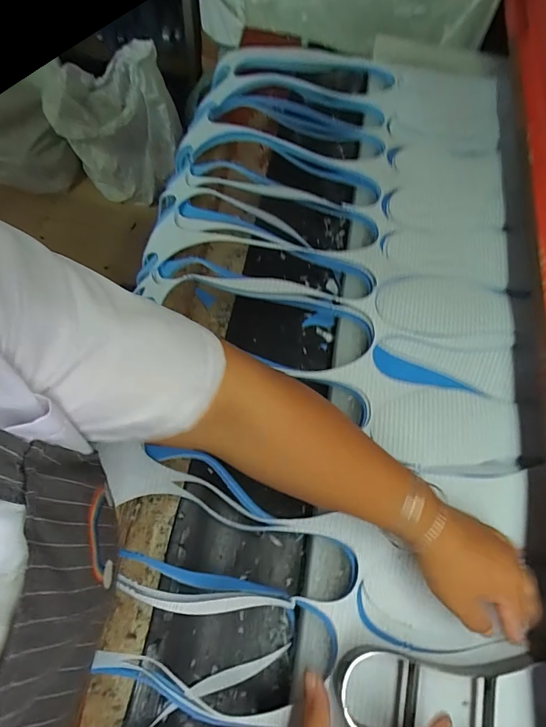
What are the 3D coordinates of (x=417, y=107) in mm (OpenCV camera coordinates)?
(216, -383, 625)

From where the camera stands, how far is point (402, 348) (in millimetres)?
511

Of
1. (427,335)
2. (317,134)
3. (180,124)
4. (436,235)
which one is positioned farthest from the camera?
(180,124)

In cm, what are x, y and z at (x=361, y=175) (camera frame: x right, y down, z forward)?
(12.7, -26.7, 59.5)

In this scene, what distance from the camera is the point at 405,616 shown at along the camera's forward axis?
0.399m

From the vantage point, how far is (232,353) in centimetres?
33.0

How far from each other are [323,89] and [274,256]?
0.954ft

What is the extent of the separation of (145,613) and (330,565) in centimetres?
18.8

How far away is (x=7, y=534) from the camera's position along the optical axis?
7.96 inches

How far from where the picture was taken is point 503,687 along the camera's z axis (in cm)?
39.1

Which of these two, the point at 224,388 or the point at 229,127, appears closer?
the point at 224,388

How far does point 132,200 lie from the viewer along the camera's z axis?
161.7 cm

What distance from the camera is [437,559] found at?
34.7cm

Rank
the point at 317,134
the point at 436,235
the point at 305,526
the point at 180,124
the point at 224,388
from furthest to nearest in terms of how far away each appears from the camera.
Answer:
the point at 180,124 → the point at 317,134 → the point at 436,235 → the point at 305,526 → the point at 224,388

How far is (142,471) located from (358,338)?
11.63 inches

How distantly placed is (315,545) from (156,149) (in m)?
1.472

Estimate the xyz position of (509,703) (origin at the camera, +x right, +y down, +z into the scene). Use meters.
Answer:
(0.218, 0.314, 0.385)

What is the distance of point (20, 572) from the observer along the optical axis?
209 mm

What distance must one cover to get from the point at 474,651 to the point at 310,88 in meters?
0.749

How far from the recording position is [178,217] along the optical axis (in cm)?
52.0

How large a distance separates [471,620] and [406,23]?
95.5cm

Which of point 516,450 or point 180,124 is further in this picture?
point 180,124

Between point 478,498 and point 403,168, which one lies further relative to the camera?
point 403,168
